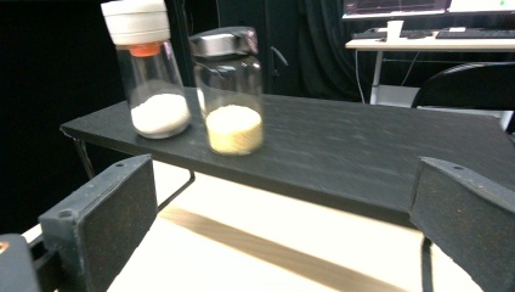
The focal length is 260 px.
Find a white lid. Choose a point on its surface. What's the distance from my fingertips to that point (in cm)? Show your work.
Where the fingertips would meet: at (277, 161), depth ≈ 11.2 cm
White lid: at (136, 17), depth ≈ 23.8 cm
Forward = object depth − fingertip depth = 23.8 − 11.2 = 12.6 cm
Right of the fingertips ≈ -11.8 cm
Down from the fingertips ≈ -12.3 cm
Total distance = √(forward² + right² + down²) = √(12.6² + (-11.8)² + (-12.3)²) = 21.2 cm
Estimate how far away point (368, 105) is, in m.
0.342
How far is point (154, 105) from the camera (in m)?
0.275
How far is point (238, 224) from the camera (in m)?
0.469
